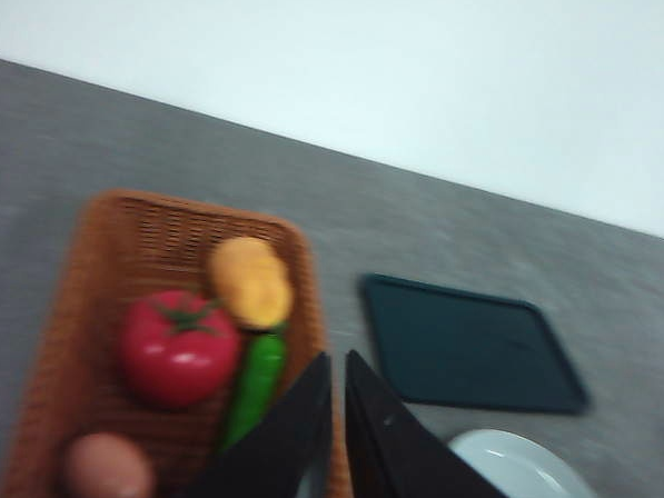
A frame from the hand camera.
[INFO] the orange-yellow fruit near (250,281) depth value: 42 centimeters
[INFO] farther one between the tomato near (177,348) and the point at (430,376): The point at (430,376)
[INFO] the point at (432,131) depth from viewpoint: 79 centimeters
